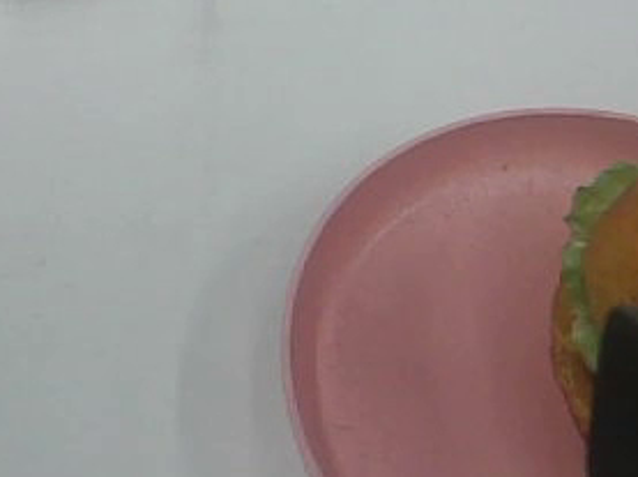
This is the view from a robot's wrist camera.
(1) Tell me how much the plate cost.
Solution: I can't tell the plate's price from a photo.
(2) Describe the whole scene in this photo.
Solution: A round pink plate sits on a plain, pale surface, with its right and bottom edges cut off by the frame. On the plate, at the right edge of the photo, is part of what looks like a burger, with an orange-brown top layer and a frilly green layer. A dark object, probably part of the gripper, covers some of it at the lower right.
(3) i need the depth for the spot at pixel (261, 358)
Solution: The spot at pixel (261, 358) sits about 41.0 cm away.
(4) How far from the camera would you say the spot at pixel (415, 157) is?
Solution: 43.2 cm, roughly.
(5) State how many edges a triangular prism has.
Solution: Nine edges
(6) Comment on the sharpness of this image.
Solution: The image is rather soft and slightly blurry, with little fine detail.
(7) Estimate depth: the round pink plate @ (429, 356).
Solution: 40.5 cm, roughly.
